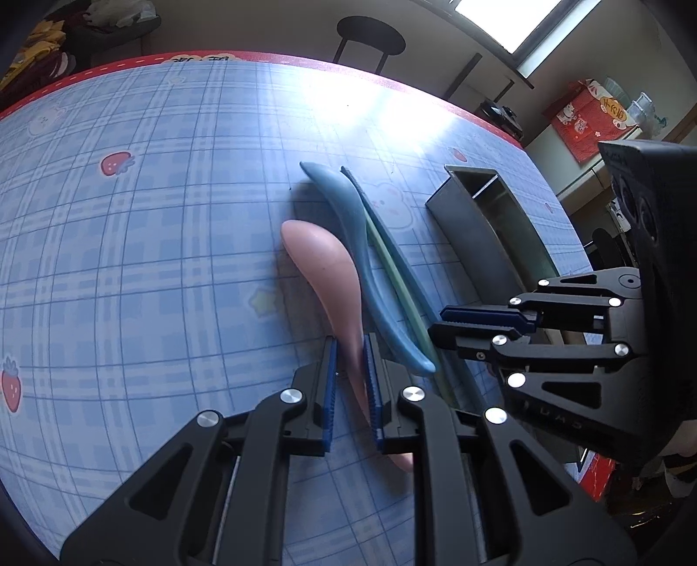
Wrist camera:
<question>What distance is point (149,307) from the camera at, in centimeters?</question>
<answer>approximately 10.2cm</answer>
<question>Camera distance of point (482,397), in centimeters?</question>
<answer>approximately 15.1cm</answer>
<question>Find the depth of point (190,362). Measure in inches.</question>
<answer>approximately 4.0in</answer>
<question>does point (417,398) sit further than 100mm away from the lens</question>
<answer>no</answer>
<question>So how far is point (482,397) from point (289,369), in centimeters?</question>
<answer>approximately 12.5cm</answer>
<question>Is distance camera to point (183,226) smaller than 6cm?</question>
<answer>no</answer>
